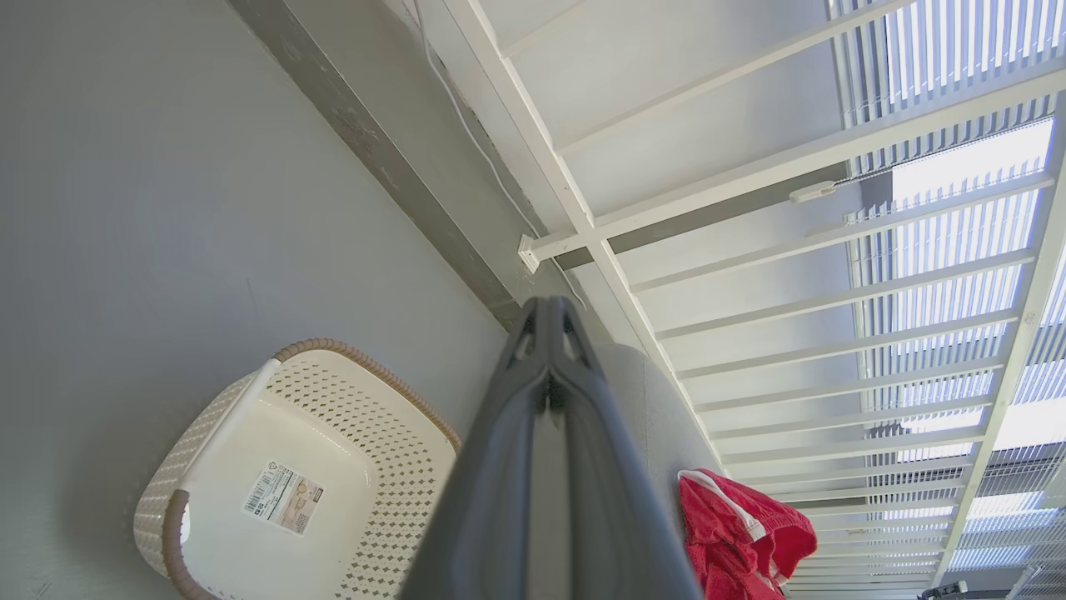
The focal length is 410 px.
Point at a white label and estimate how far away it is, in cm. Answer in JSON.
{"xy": [283, 501], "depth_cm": 43.6}
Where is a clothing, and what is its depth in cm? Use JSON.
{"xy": [749, 542], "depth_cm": 50.9}
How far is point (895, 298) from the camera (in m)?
0.93
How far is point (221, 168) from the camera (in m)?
0.47
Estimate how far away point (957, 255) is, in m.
0.84
